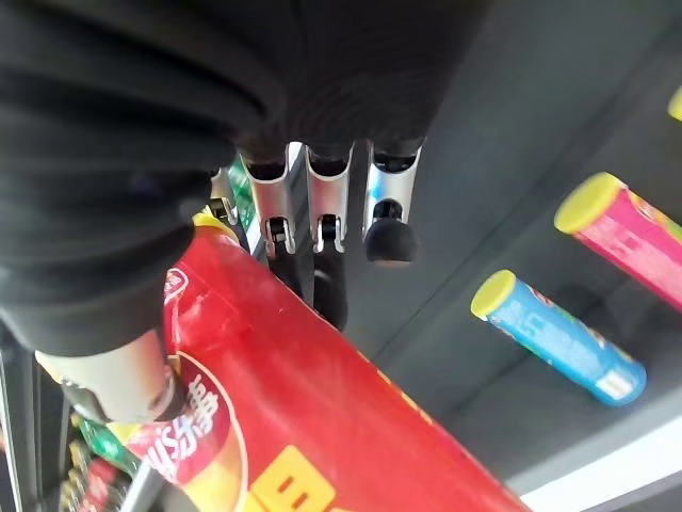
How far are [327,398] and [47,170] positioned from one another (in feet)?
0.298

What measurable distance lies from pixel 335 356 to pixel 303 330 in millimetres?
14

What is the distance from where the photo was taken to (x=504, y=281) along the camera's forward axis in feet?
1.111

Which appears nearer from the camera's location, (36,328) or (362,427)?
(36,328)

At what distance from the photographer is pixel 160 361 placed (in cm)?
8.2

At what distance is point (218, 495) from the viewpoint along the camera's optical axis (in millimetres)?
91

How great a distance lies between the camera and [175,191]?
0.063 metres

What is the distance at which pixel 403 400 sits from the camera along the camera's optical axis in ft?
0.363

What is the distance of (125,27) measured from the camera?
0.043 meters

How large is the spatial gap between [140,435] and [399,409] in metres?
0.078

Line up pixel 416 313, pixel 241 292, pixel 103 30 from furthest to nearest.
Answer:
1. pixel 416 313
2. pixel 241 292
3. pixel 103 30

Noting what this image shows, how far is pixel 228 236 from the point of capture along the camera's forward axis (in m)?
0.123

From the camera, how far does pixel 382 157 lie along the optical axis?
0.110m

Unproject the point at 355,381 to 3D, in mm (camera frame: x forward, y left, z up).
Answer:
(111, -10, -36)

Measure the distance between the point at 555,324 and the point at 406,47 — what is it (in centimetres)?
35.2

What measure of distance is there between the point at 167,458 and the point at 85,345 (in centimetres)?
4.9

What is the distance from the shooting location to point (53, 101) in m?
0.044

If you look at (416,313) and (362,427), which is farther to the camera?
(416,313)

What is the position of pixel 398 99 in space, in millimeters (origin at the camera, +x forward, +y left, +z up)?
(75, -16, 38)

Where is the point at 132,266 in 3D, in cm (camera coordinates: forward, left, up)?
(6.3, 3.6, 0.1)

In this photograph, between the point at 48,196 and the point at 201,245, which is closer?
the point at 48,196

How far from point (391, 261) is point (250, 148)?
0.054 m

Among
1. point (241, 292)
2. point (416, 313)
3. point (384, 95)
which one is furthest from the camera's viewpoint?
point (416, 313)
